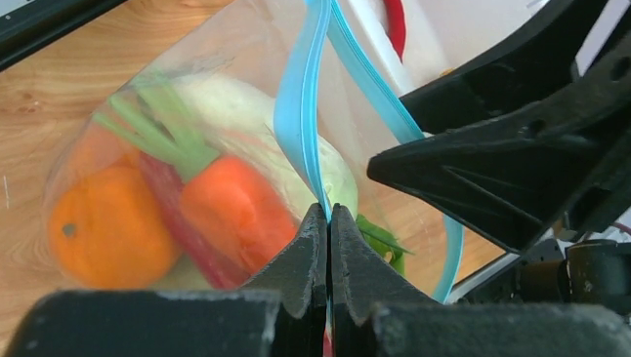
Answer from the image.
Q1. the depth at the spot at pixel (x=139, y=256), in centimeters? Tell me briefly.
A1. Somewhere near 23.1 centimeters.

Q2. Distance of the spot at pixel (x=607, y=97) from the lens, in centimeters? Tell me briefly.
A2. Roughly 12.2 centimeters from the viewpoint.

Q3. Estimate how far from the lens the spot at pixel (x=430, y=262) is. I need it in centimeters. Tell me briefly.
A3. 46.5 centimeters, roughly.

